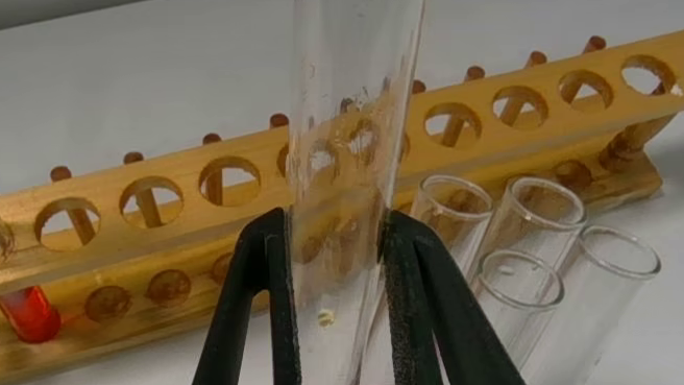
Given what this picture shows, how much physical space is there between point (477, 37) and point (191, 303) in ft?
0.796

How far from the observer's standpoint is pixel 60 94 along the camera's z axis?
0.368 m

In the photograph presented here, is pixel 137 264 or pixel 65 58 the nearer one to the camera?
pixel 137 264

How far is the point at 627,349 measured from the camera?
1.048 ft

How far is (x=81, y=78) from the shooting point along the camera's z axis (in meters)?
0.376

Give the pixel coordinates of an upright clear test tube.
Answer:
(357, 94)

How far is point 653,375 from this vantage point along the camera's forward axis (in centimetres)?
31.3

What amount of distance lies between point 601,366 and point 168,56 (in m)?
0.282

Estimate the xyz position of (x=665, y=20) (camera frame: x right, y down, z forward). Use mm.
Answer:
(199, -105, 447)

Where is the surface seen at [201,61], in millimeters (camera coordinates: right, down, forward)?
(-82, -75, 392)

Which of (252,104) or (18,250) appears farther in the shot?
(252,104)

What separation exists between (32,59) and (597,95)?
0.981ft

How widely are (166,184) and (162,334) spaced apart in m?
0.084

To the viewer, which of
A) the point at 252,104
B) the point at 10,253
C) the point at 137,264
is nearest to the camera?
the point at 10,253

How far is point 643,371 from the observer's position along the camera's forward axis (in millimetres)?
313

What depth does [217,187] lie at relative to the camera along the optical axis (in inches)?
10.11

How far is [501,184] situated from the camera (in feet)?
1.122

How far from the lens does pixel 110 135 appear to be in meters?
0.356
